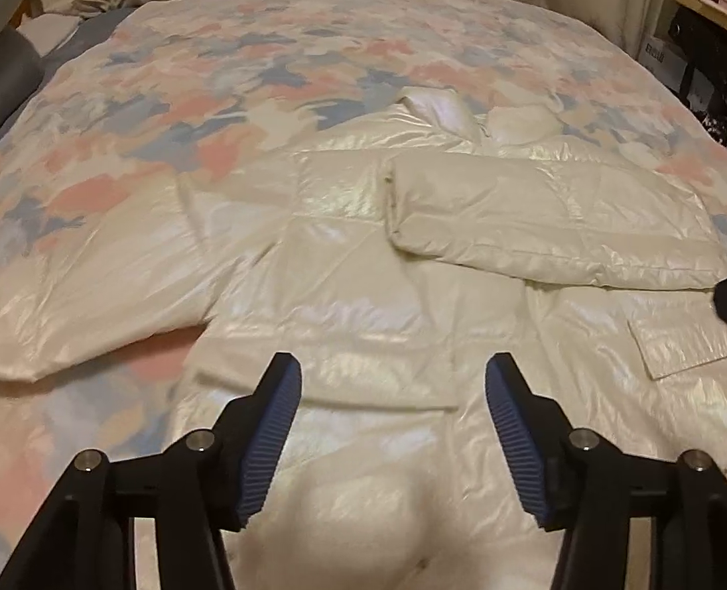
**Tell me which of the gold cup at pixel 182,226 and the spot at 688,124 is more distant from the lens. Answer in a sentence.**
I don't see a gold cup.

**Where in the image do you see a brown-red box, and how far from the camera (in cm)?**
I can't see the brown-red box here.

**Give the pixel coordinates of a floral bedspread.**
140,111

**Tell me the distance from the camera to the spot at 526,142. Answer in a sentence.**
It's 54.4 cm away.

